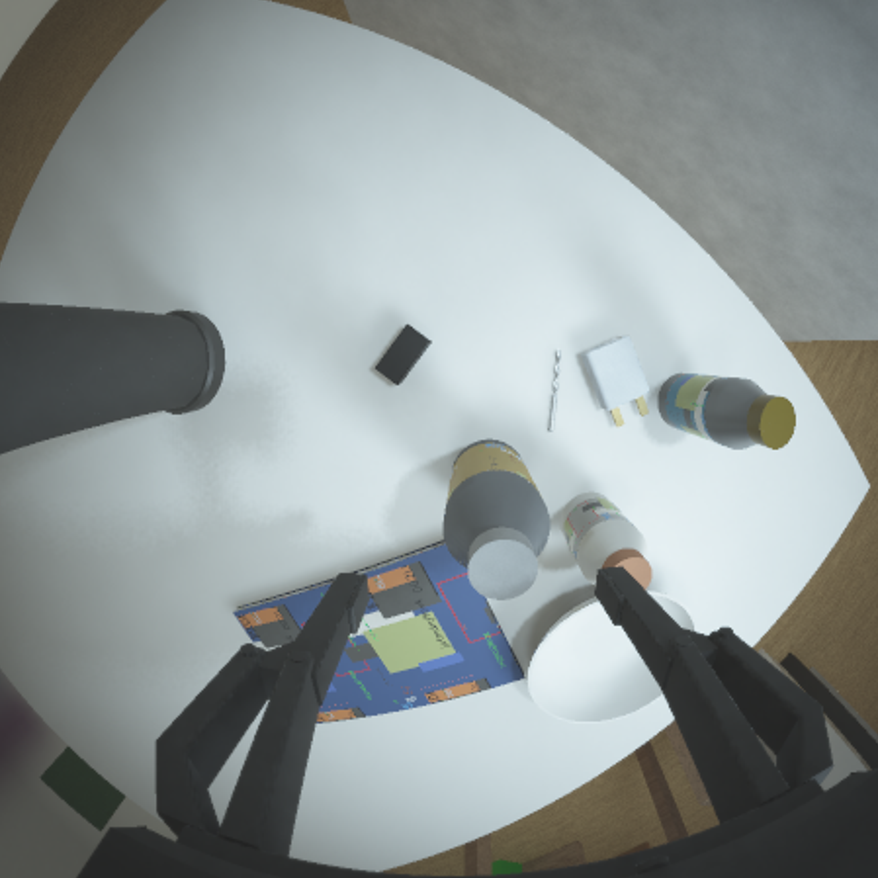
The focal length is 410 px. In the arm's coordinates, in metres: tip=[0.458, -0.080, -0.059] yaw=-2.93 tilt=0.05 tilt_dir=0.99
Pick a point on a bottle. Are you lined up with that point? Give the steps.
Bottle: at (495, 515)
Where the gripper would land: (482, 564)
Offset right in the picture: about 0.006 m
Offset up in the picture: about 0.013 m
Picture right, in the arm's axes = (cos(yaw), sin(yaw)) = (cos(-2.93), sin(-2.93)) = (-0.978, -0.210)
Picture up, in the arm's axes = (-sin(yaw), cos(yaw)) = (0.210, -0.978)
Move = offset right * picture right + offset up * picture up = 0.006 * (-0.978, -0.210) + 0.013 * (0.210, -0.978) = (-0.003, -0.014) m
Target = tip + move = (0.458, -0.080) + (-0.003, -0.014) = (0.455, -0.094) m
Distance to move = sqrt((-0.003)^2 + (-0.014)^2) = 0.014 m
Lined up (within 0.02 m)? 0.014 < 0.02, so yes
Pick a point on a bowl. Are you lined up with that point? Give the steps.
Bowl: at (595, 665)
Where the gripper would land: (482, 564)
Offset right in the picture: about 0.116 m
Offset up in the picture: about -0.201 m
Picture right, in the arm's axes = (cos(yaw), sin(yaw)) = (cos(-2.93), sin(-2.93)) = (-0.978, -0.210)
Picture up, in the arm's axes = (-sin(yaw), cos(yaw)) = (0.210, -0.978)
Move = offset right * picture right + offset up * picture up = 0.116 * (-0.978, -0.210) + (-0.201) * (0.210, -0.978) = (-0.156, 0.172) m
Target = tip + move = (0.458, -0.080) + (-0.156, 0.172) = (0.302, 0.092) m
Distance to move = sqrt((-0.156)^2 + 0.172^2) = 0.232 m
Lined up (within 0.02 m)? 0.232 >= 0.02, so no
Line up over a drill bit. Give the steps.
Drill bit: at (554, 395)
Where the gripper would land: (482, 564)
Offset right in the picture: about 0.058 m
Offset up in the picture: about 0.058 m
Picture right, in the arm's axes = (cos(yaw), sin(yaw)) = (cos(-2.93), sin(-2.93)) = (-0.978, -0.210)
Picture up, in the arm's axes = (-sin(yaw), cos(yaw)) = (0.210, -0.978)
Move = offset right * picture right + offset up * picture up = 0.058 * (-0.978, -0.210) + 0.058 * (0.210, -0.978) = (-0.045, -0.069) m
Target = tip + move = (0.458, -0.080) + (-0.045, -0.069) = (0.413, -0.149) m
Distance to move = sqrt((-0.045)^2 + (-0.069)^2) = 0.082 m
Lined up before moving (within 0.02 m)? 0.082 >= 0.02, so no
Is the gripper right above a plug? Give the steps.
Plug: at (616, 376)
Where the gripper would land: (482, 564)
Offset right in the picture: about 0.102 m
Offset up in the picture: about 0.074 m
Picture right, in the arm's axes = (cos(yaw), sin(yaw)) = (cos(-2.93), sin(-2.93)) = (-0.978, -0.210)
Picture up, in the arm's axes = (-sin(yaw), cos(yaw)) = (0.210, -0.978)
Move = offset right * picture right + offset up * picture up = 0.102 * (-0.978, -0.210) + 0.074 * (0.210, -0.978) = (-0.084, -0.094) m
Target = tip + move = (0.458, -0.080) + (-0.084, -0.094) = (0.374, -0.174) m
Distance to move = sqrt((-0.084)^2 + (-0.094)^2) = 0.126 m
Lined up (within 0.02 m)? 0.126 >= 0.02, so no
